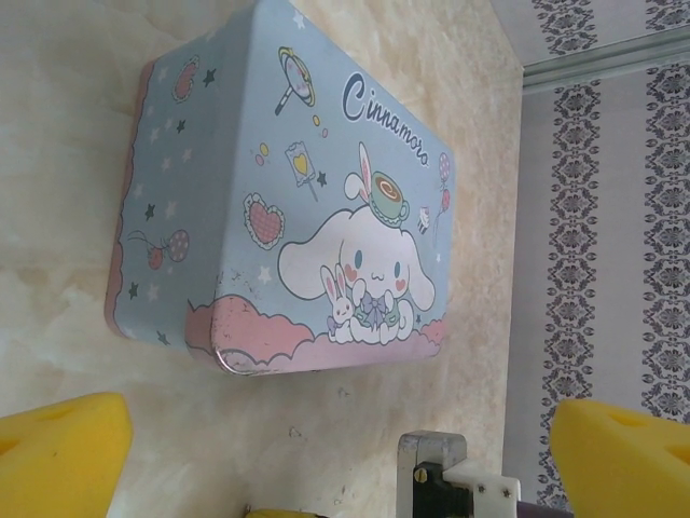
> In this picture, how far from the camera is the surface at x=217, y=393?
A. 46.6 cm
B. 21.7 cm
B
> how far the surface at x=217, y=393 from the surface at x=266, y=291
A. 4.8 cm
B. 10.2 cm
B
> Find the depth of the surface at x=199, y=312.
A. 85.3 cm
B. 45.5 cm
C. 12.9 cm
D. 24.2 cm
C
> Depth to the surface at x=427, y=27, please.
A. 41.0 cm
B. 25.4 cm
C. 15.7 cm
A
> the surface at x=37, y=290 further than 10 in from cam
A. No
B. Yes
A
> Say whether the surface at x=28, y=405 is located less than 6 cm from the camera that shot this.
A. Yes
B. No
B
